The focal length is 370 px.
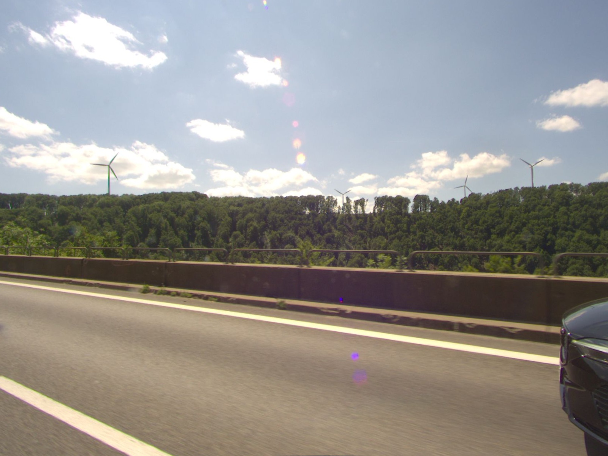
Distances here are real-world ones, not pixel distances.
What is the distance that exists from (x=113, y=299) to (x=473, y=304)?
8.60 m

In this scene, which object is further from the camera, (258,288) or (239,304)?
(258,288)

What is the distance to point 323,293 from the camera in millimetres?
8304

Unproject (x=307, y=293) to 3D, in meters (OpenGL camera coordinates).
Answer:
(0.08, -1.46, -8.55)

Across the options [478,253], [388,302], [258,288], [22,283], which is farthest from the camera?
[22,283]

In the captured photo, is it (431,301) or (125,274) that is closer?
(431,301)

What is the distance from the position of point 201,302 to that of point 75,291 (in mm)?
4827

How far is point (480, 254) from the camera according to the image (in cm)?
664

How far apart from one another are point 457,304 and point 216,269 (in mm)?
6348

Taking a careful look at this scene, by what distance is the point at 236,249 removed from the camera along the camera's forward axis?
10191 mm

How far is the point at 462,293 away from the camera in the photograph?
6.61 m

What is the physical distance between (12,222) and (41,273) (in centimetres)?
1750

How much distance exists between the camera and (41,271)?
53.5 ft

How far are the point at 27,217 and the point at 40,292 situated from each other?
75.0 ft

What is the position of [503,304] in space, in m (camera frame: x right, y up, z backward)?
(3.42, -1.27, -6.21)

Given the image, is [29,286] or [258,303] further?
[29,286]

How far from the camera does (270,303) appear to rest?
8.36 meters

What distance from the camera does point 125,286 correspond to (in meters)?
11.6

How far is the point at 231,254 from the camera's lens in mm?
10226

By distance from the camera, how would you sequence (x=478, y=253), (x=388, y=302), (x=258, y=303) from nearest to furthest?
(x=478, y=253)
(x=388, y=302)
(x=258, y=303)

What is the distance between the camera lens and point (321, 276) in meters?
8.37

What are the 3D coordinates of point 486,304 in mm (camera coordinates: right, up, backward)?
(3206, -1297, -6363)

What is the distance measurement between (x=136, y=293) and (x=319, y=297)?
564cm
